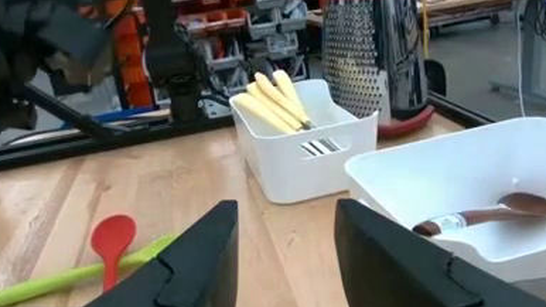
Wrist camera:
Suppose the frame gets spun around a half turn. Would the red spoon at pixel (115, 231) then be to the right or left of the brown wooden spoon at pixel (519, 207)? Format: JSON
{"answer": "right"}
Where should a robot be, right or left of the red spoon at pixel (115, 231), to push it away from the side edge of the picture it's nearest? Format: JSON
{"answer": "left"}
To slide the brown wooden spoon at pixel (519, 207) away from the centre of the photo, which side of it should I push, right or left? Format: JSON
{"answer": "left"}
